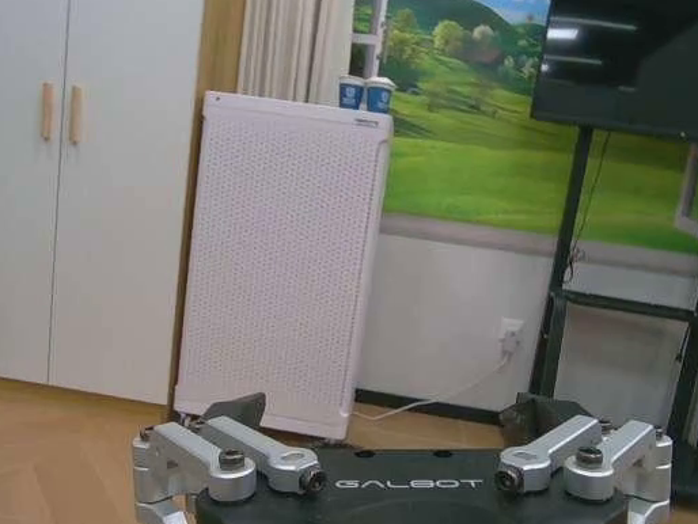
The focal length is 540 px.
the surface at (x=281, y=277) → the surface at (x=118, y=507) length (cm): 73.1
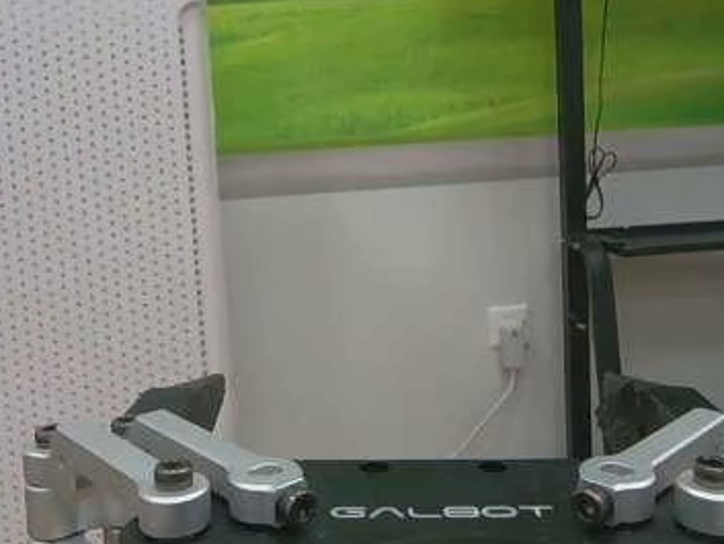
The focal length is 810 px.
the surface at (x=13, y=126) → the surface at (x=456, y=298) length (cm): 91.5
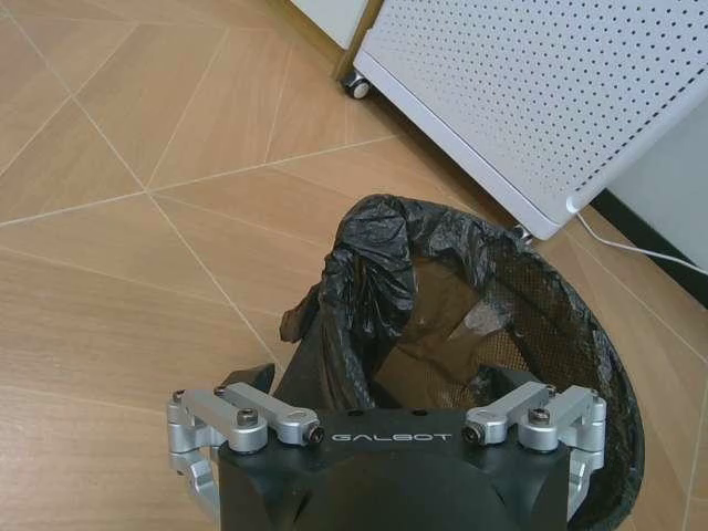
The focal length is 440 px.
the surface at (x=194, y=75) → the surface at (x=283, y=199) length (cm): 31.2
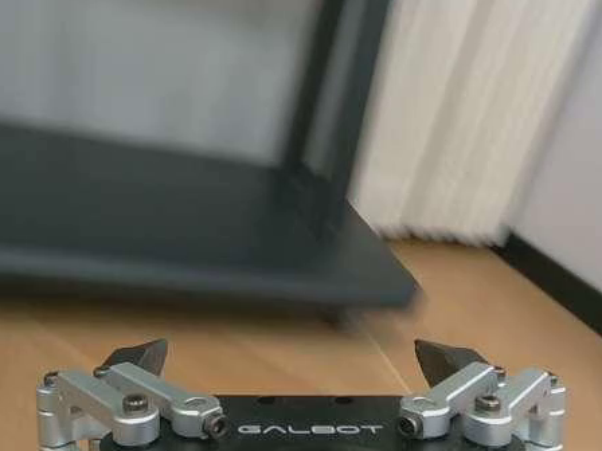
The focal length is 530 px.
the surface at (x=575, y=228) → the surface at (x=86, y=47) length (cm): 78.1
